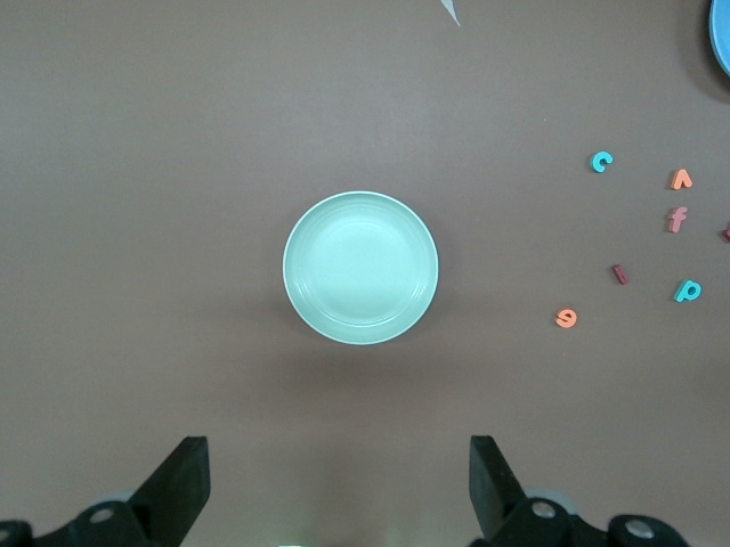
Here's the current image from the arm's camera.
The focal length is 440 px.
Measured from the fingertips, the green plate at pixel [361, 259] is 42.2 centimeters away.
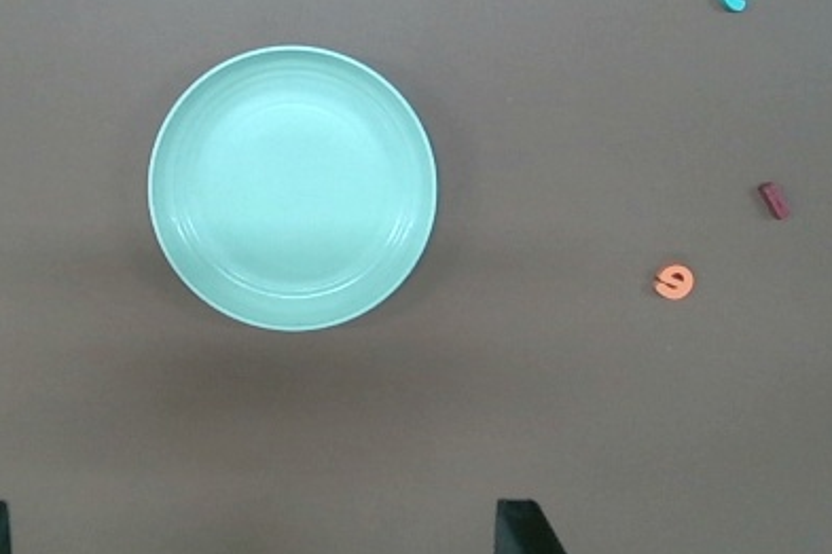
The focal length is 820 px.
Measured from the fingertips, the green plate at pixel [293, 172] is 42.1 centimeters away.
